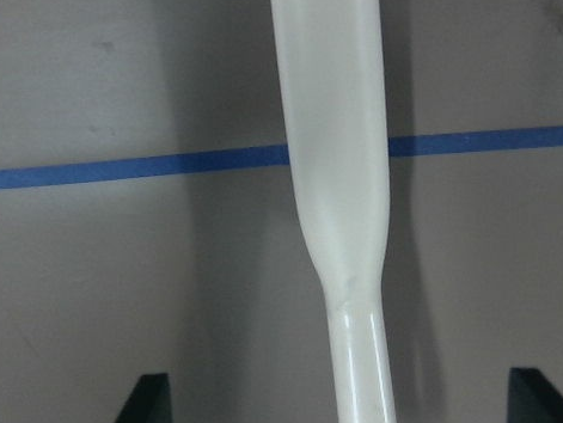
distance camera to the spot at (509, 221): 27.5 centimetres
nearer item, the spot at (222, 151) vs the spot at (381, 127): The spot at (381, 127)
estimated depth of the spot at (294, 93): 20.5 centimetres
